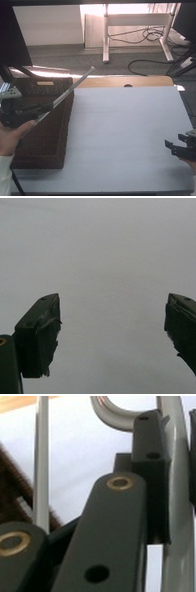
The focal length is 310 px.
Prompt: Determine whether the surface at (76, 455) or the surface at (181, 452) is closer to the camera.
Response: the surface at (181, 452)

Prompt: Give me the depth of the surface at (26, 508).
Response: approx. 12.0 inches

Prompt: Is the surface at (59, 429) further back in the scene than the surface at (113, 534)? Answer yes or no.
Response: yes

